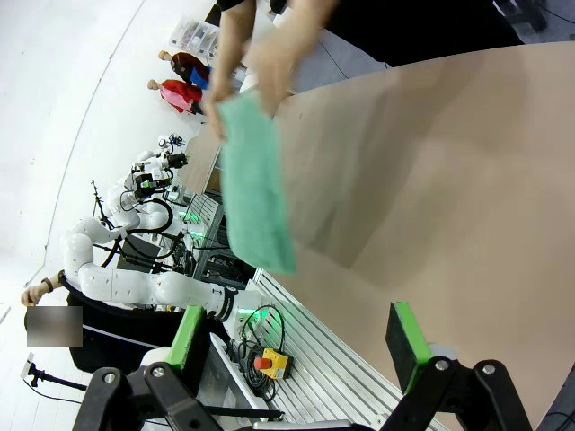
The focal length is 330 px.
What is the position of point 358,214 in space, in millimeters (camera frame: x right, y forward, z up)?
(144, 657, 16)

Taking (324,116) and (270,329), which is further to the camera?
(270,329)

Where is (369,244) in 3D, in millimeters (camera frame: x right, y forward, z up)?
(154, 605, -43)

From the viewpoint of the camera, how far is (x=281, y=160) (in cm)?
108.0

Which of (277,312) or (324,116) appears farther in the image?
(277,312)

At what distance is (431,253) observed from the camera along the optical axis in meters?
0.477

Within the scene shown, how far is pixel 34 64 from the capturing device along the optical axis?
12.346 ft

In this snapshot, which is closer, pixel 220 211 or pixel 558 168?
pixel 558 168

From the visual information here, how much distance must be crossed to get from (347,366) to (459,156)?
1.756 feet

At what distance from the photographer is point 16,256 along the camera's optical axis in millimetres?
4127

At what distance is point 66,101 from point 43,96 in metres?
0.452

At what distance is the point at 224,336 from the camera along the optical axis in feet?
4.187

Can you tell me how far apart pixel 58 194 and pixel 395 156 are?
18.284 ft

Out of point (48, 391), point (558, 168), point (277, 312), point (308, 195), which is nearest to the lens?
point (558, 168)

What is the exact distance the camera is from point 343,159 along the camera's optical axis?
0.765 metres

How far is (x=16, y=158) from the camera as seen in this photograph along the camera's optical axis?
155.12 inches

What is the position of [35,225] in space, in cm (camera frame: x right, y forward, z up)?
(-423.5, 429.7, -6.4)

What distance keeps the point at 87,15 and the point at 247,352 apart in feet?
19.610

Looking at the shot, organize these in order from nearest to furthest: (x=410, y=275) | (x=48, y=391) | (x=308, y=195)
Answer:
1. (x=410, y=275)
2. (x=308, y=195)
3. (x=48, y=391)

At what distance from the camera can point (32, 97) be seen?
3.888 metres

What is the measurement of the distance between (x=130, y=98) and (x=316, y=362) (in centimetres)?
545.0

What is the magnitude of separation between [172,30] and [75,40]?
179.1 cm

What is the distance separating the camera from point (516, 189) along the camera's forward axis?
1.234 ft
